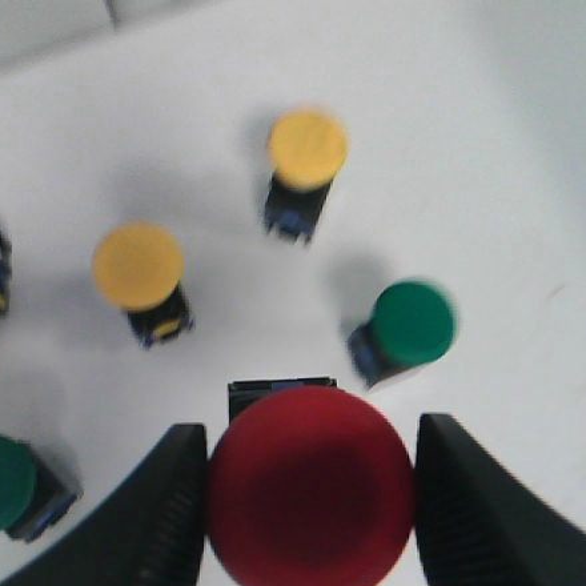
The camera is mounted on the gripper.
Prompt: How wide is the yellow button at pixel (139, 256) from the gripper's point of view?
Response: About 3.9 centimetres, judging by the image.

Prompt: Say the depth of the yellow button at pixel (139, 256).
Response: The yellow button at pixel (139, 256) sits about 28.8 centimetres away.

